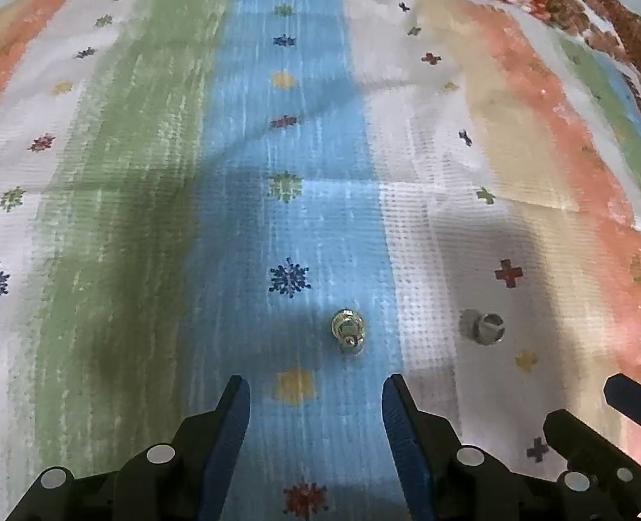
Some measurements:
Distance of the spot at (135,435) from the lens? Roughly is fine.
15 cm
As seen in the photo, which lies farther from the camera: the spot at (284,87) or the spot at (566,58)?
The spot at (566,58)
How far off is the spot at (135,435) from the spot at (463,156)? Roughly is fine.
28 cm
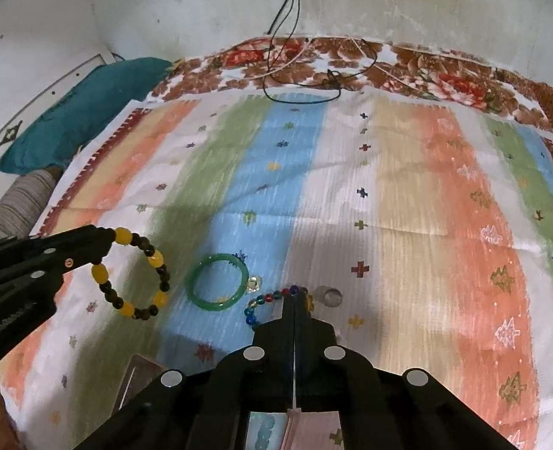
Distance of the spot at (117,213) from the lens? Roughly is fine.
39 cm
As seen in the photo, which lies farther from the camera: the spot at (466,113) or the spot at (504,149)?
The spot at (466,113)
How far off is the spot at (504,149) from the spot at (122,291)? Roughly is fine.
73 cm
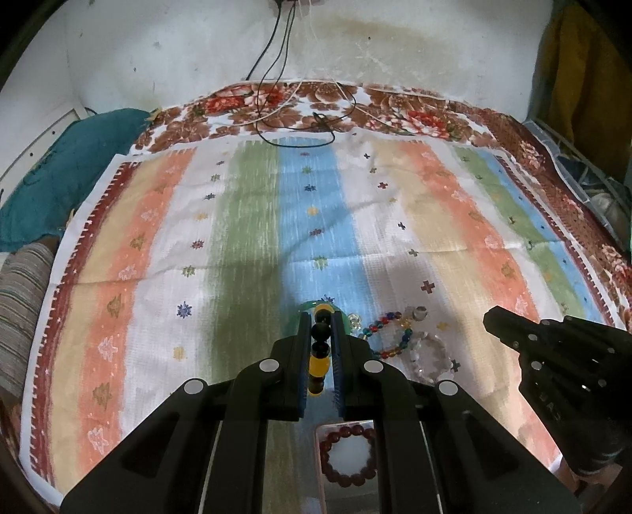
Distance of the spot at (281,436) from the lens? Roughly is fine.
20 cm
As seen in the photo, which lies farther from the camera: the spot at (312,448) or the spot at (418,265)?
The spot at (418,265)
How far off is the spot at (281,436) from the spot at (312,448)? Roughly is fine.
3 cm
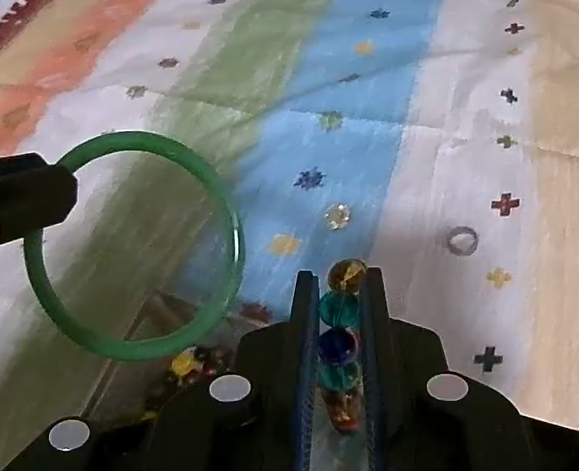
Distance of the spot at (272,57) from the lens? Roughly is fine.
48 cm
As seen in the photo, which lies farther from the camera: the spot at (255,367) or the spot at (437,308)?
The spot at (437,308)
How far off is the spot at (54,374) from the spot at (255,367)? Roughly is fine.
27 cm
